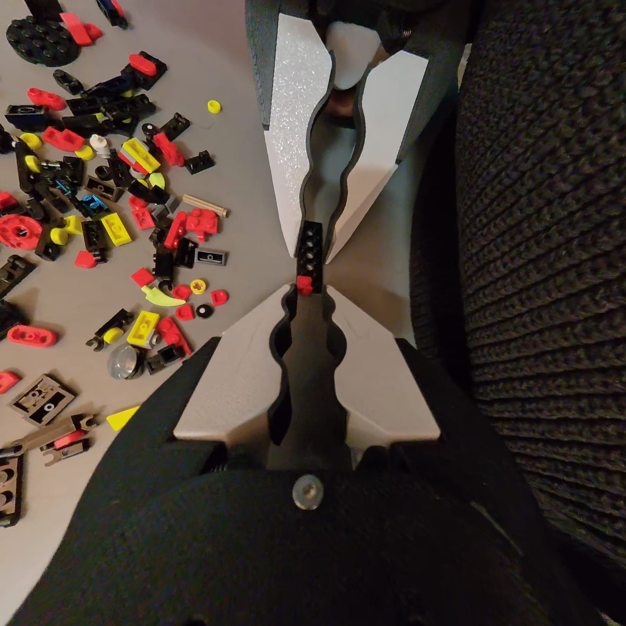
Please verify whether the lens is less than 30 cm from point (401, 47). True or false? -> true
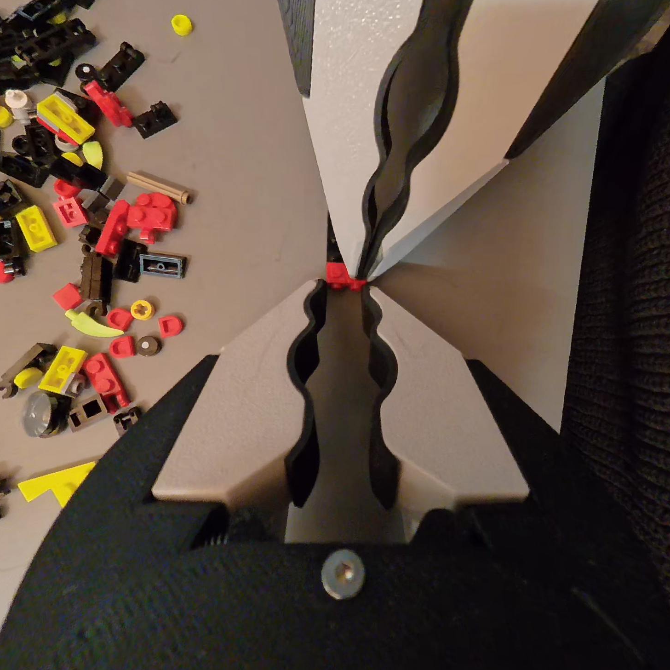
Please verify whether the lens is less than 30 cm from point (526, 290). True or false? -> true
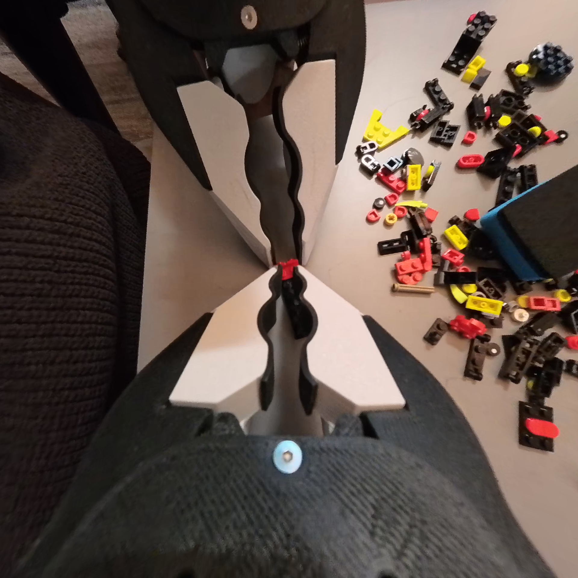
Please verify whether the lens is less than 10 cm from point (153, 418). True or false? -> true
